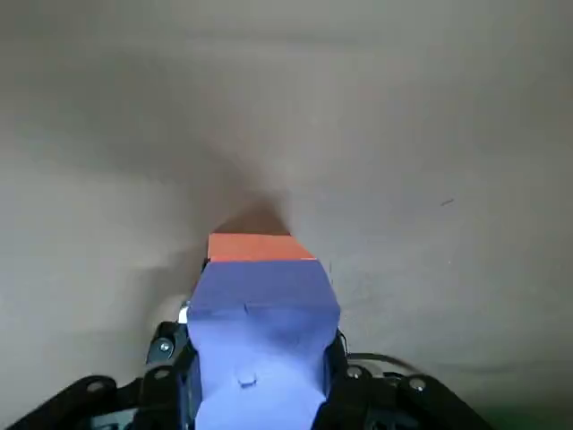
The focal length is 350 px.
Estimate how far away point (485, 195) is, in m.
0.271
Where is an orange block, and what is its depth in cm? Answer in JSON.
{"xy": [227, 246], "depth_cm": 21.7}
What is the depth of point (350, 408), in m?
0.087
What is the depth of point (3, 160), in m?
0.214
